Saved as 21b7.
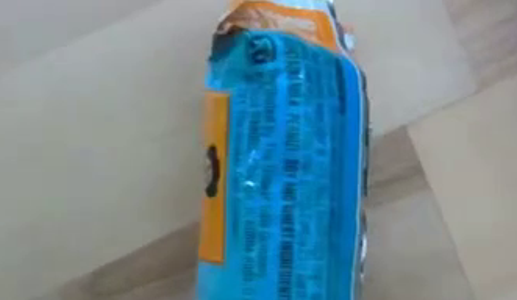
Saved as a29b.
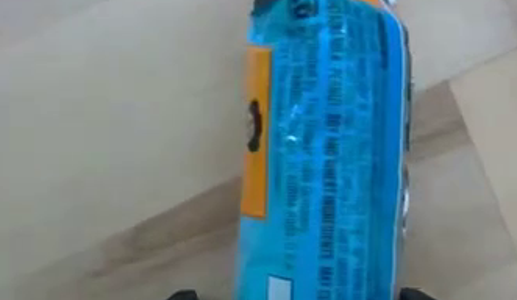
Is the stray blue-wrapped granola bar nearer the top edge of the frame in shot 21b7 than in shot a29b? no
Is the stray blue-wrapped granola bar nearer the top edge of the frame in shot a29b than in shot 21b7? yes
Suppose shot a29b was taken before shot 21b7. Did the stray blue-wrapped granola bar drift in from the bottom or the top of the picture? the top
